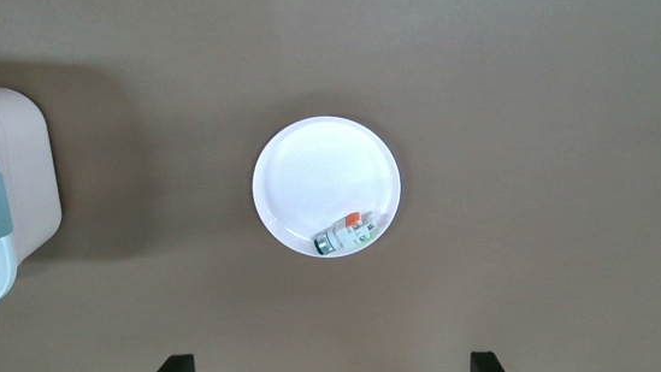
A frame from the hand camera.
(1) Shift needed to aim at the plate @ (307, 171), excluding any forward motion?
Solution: left: 56 millimeters / up: 34 millimeters
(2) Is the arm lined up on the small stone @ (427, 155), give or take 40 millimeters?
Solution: not found
